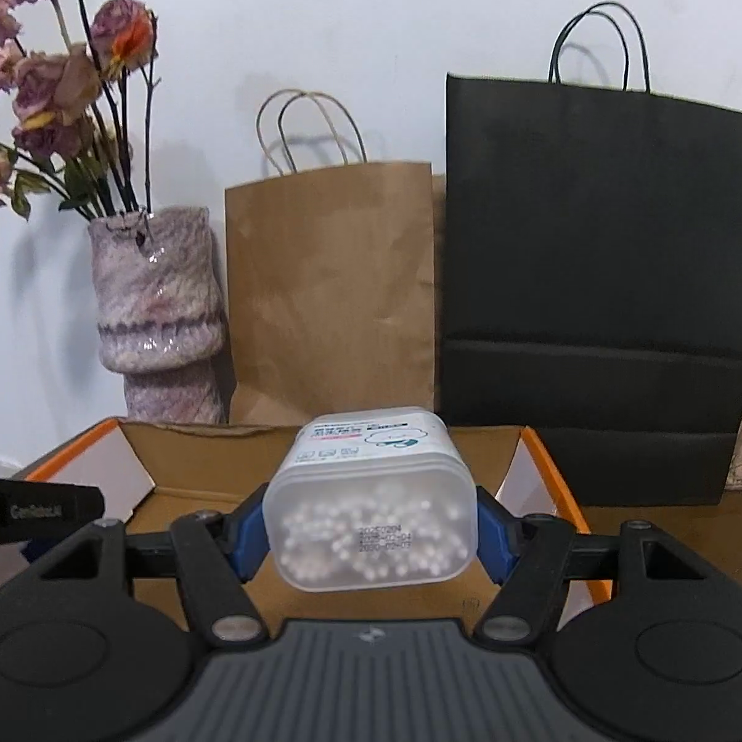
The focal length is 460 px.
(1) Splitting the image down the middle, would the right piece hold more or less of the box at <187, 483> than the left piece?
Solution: less
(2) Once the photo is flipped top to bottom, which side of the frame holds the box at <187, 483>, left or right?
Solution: left
